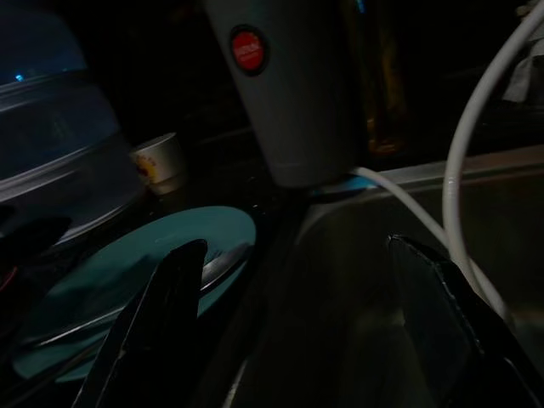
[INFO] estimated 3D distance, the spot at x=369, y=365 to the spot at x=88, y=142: 0.490 metres
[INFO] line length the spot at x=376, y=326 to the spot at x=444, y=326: 0.393 metres
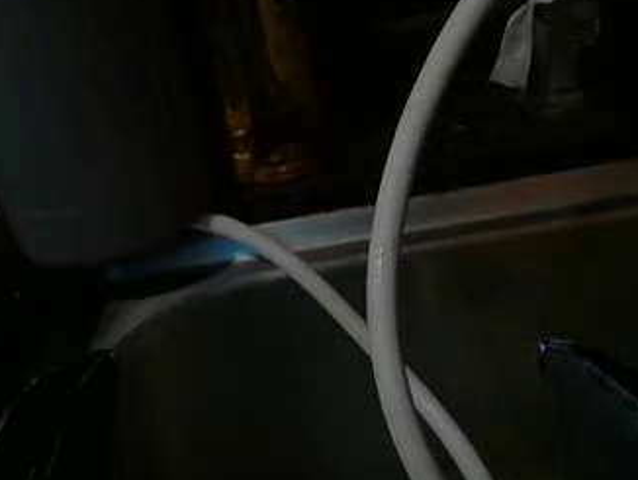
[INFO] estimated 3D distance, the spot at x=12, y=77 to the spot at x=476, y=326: 0.264 metres
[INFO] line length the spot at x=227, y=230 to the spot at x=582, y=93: 0.207 metres
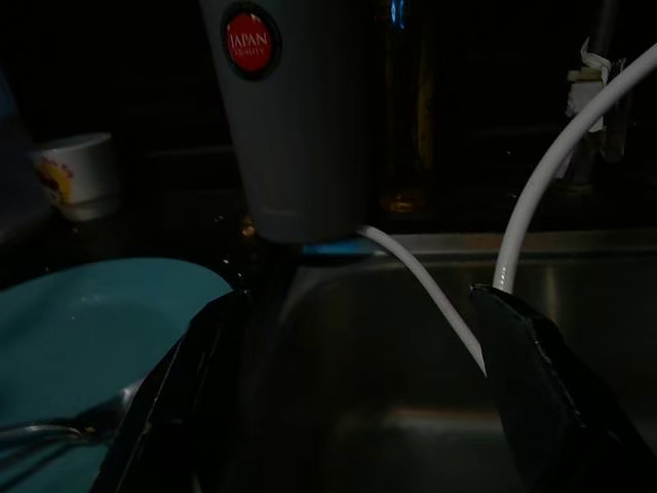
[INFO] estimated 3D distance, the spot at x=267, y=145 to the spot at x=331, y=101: 0.059 metres
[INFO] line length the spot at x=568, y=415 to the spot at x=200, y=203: 0.450 metres
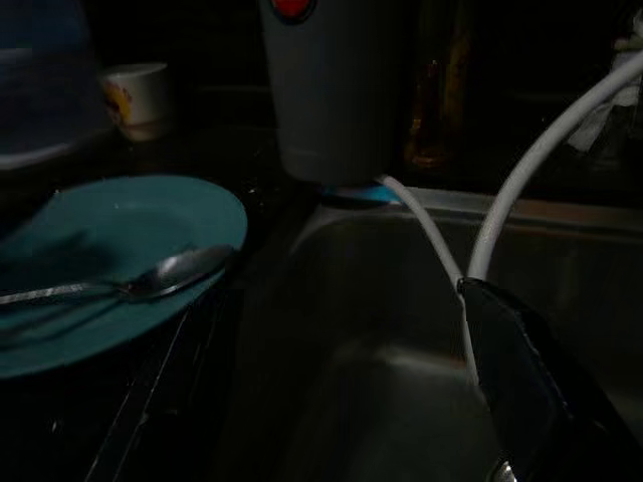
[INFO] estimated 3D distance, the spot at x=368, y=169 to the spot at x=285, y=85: 0.103 metres
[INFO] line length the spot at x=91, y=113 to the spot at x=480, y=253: 0.473 metres
